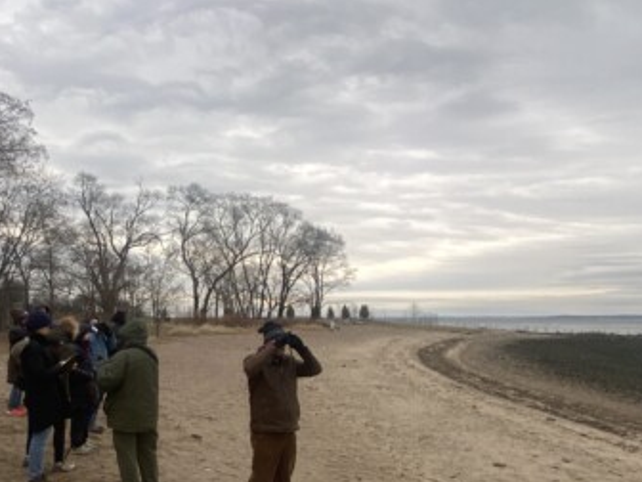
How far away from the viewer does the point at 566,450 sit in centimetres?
1220

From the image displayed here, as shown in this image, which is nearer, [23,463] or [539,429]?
[23,463]

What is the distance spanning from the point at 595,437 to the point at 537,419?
6.50 ft

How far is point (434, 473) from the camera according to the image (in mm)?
9426

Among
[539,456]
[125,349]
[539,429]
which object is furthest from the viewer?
[539,429]

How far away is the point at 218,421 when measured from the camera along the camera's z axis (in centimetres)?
1179

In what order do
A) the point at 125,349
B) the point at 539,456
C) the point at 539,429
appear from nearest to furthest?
the point at 125,349, the point at 539,456, the point at 539,429

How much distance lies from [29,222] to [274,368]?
40.4 meters

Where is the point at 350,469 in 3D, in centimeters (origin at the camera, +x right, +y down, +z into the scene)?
(36, 304, 912)

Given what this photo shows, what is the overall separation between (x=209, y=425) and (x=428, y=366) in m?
21.5

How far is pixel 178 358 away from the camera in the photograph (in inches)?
1056

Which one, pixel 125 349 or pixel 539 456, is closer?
pixel 125 349

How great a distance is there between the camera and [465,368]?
107 ft

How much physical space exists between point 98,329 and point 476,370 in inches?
971

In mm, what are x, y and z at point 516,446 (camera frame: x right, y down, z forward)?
(3187, 3502, 12126)

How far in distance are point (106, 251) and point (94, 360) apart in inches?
1930

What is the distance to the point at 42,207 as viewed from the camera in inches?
1656

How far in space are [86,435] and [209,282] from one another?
64063 millimetres

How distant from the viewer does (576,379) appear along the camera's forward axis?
1204 inches

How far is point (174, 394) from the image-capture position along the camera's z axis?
1501 cm

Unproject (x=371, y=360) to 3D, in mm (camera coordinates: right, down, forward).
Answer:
(2079, 5443, 31546)

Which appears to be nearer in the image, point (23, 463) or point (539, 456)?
point (23, 463)

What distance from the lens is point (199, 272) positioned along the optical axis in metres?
70.7
